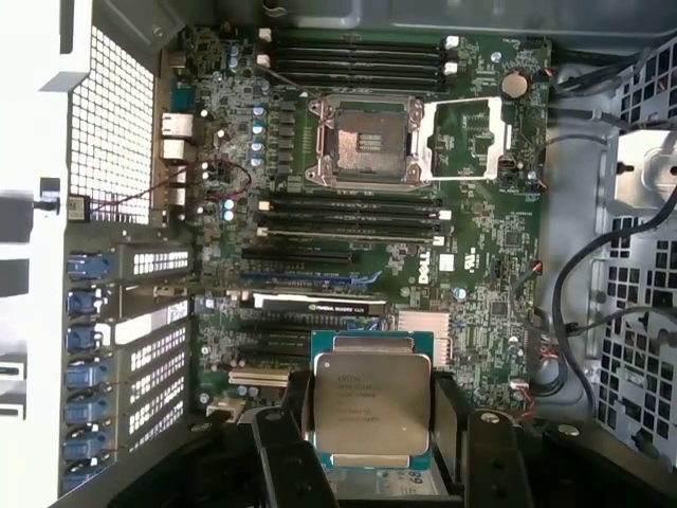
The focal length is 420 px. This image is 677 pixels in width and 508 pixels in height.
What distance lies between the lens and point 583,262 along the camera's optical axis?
1.184ft

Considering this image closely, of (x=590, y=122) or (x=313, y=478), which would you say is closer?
(x=313, y=478)

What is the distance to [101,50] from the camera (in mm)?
244

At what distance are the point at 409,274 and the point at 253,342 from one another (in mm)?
143

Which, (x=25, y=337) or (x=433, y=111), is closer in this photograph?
(x=433, y=111)

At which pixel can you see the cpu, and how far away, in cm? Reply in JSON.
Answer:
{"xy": [372, 400], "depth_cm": 15.4}

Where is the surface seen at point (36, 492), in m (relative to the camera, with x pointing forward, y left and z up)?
(0.204, 0.149, -0.115)

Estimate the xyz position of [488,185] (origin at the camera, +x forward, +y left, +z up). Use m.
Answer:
(0.343, -0.122, 0.060)

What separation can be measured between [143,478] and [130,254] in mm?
196

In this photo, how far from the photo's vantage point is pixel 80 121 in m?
0.231

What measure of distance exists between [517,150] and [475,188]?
47mm

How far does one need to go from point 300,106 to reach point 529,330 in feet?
0.868

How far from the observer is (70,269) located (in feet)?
0.740

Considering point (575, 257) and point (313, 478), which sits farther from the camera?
point (575, 257)

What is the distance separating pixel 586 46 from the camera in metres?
0.346

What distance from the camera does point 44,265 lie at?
0.201 m

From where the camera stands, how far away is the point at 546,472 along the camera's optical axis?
0.105 m

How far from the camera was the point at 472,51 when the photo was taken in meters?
0.339
